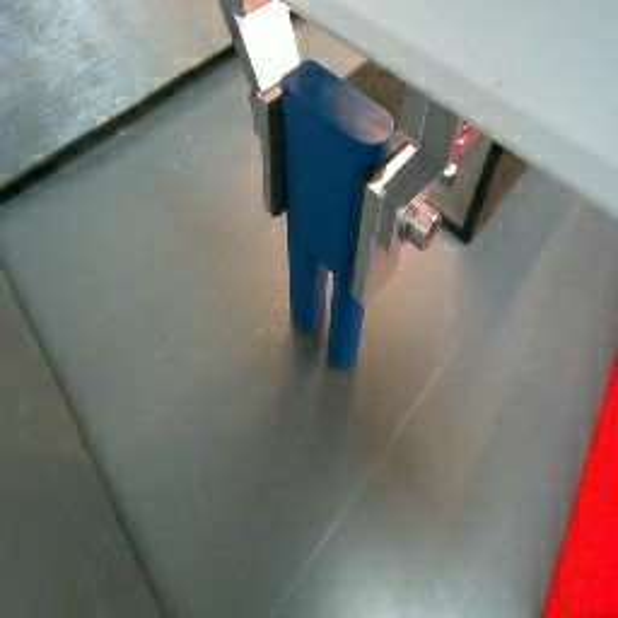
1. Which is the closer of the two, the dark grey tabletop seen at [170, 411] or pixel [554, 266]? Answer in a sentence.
When the dark grey tabletop seen at [170, 411] and pixel [554, 266] are compared by distance to the camera, the closer is the dark grey tabletop seen at [170, 411].
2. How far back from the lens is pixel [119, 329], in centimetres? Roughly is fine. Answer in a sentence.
The depth of pixel [119, 329] is 20 centimetres.
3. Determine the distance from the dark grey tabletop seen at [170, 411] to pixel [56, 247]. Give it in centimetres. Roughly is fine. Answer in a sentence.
The Euclidean distance from the dark grey tabletop seen at [170, 411] to pixel [56, 247] measures 12 centimetres.
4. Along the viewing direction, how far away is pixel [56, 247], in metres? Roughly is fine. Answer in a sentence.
Pixel [56, 247] has a depth from the camera of 0.23 metres.
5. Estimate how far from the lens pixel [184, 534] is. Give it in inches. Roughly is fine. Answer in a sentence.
Along the camera's viewing axis, pixel [184, 534] is 6 inches out.
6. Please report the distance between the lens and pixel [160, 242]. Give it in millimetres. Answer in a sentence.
The z-distance from the camera to pixel [160, 242] is 227 millimetres.
